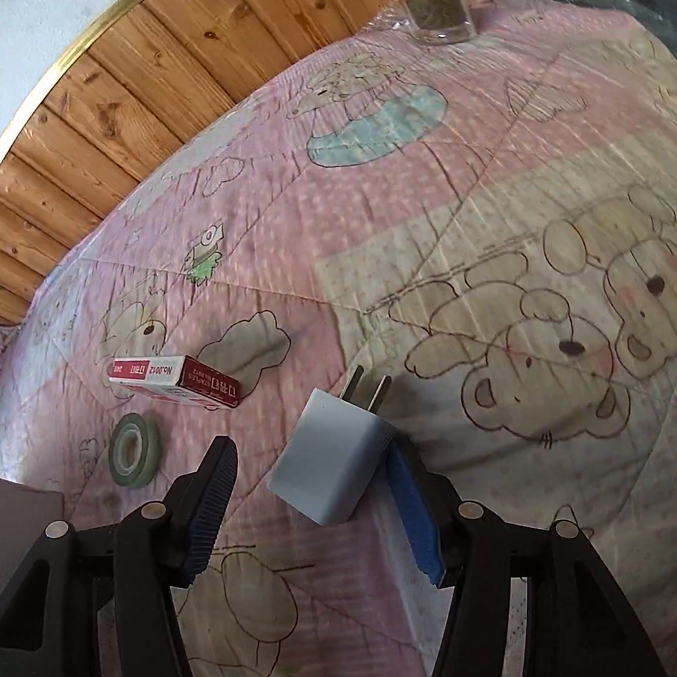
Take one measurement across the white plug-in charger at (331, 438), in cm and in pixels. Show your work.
True span ~ 3.1 cm
Edge pixels: (298, 420), (378, 463)
Apparent span = sqrt((378 - 298)**2 + (463 - 420)**2) = 91 px
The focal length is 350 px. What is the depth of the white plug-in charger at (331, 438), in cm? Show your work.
Depth = focal length * true span / apparent span = 350 * 3.1 / 91 = 11.9 cm
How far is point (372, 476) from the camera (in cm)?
12.0
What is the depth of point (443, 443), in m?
0.11
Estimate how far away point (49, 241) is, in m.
0.43
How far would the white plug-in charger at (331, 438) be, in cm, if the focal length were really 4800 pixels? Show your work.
Depth = focal length * true span / apparent span = 4800 * 3.1 / 91 = 163.5 cm
